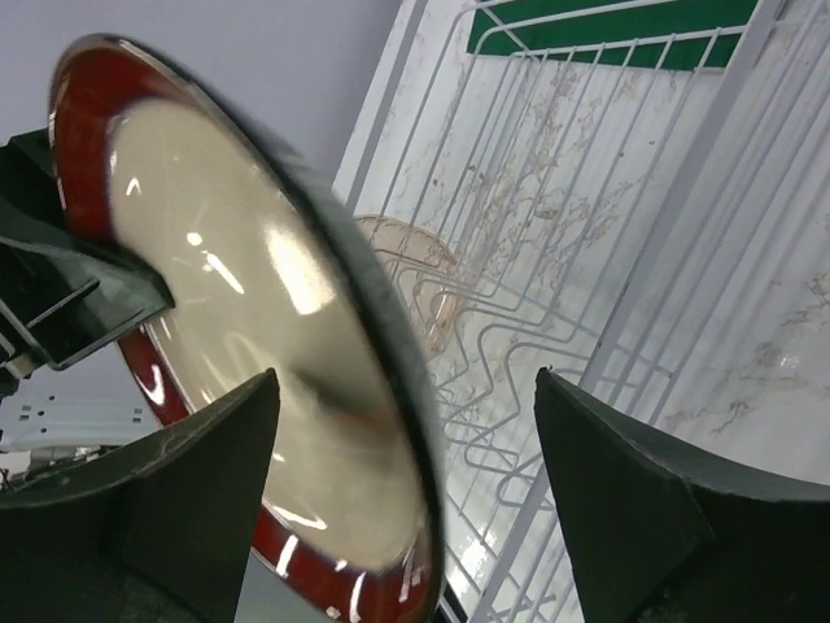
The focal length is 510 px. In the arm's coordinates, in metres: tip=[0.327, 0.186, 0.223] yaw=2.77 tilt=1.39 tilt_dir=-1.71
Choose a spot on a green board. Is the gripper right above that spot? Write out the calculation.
Green board: at (612, 31)
Where the gripper would land: (406, 383)
Offset right in the picture ≈ -0.001 m
Offset up in the picture ≈ 0.305 m
Picture right, in the arm's axes = (cos(yaw), sin(yaw)) = (cos(2.77), sin(2.77)) = (-0.932, 0.363)
Picture up, in the arm's axes = (-sin(yaw), cos(yaw)) = (-0.363, -0.932)
Move = offset right · picture right + offset up · picture up = -0.001 · (-0.932, 0.363) + 0.305 · (-0.363, -0.932) = (-0.110, -0.285) m
Target = tip + move = (0.327, 0.186) + (-0.110, -0.285) = (0.217, -0.099) m
Length of the move = √((-0.110)² + (-0.285)²) = 0.305 m
Lined up (within 0.02 m)? 0.305 ≥ 0.02, so no
